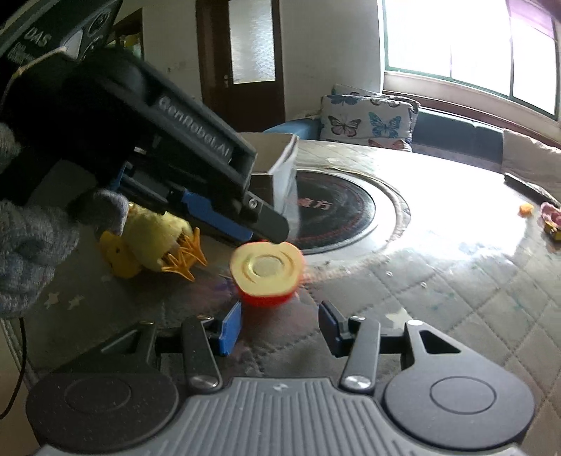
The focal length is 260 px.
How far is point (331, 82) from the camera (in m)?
1.72
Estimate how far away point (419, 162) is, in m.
0.48
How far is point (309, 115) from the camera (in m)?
1.70
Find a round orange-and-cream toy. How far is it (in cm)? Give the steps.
Position in the image: (265, 271)
Endpoints: (231, 274), (302, 274)
Apparent size = 302 - 231 = 71 px
True size ≈ 4.9 cm
Depth = focal length * true size / apparent size = 260 * 4.9 / 71 = 17.9 cm
